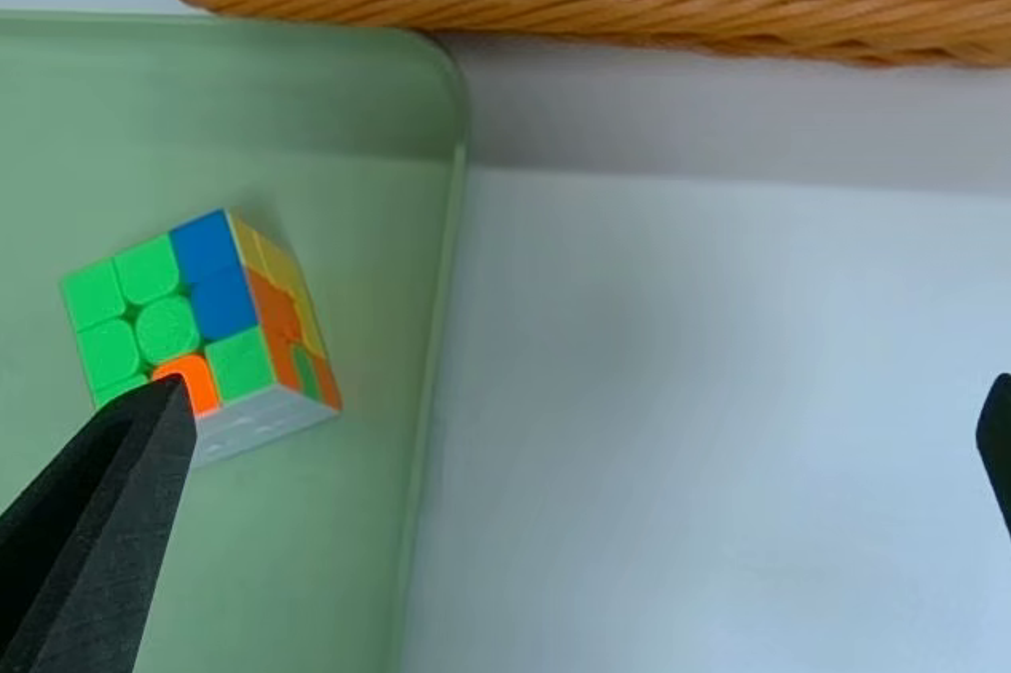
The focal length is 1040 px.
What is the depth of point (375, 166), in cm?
34.9
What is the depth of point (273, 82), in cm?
35.9
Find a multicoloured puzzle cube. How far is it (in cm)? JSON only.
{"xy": [190, 306], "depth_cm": 29.2}
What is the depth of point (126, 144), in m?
0.367
